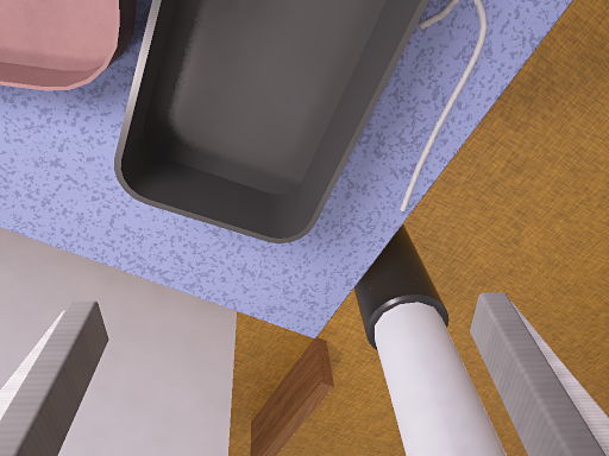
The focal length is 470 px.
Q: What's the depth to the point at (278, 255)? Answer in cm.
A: roughly 46.0 centimetres
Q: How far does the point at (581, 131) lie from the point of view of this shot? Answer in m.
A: roughly 1.309 metres
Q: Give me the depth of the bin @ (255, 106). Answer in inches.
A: roughly 14.8 inches
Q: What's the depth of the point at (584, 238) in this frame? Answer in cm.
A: roughly 151.1 centimetres
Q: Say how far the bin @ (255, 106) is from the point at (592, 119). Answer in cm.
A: roughly 125.6 centimetres
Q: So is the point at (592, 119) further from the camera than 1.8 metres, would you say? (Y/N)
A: N
